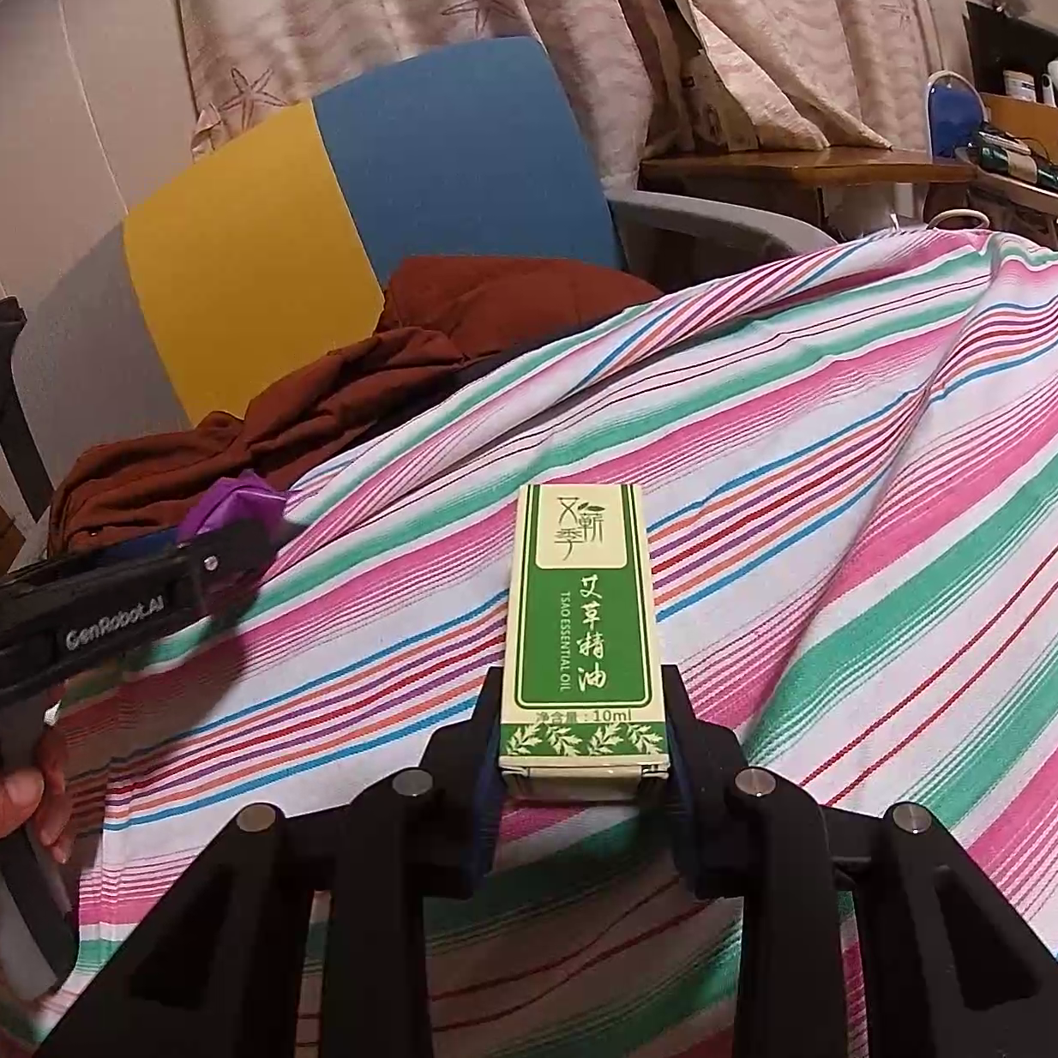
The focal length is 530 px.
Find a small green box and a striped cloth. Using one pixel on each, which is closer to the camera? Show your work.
Small green box: pixel (580, 684), depth ≈ 9.7 cm
Striped cloth: pixel (957, 498), depth ≈ 13.1 cm
Depths: 9.7 < 13.1
Answer: small green box
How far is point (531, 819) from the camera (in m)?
0.109
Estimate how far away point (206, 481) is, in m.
0.241
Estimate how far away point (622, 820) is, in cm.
10.4
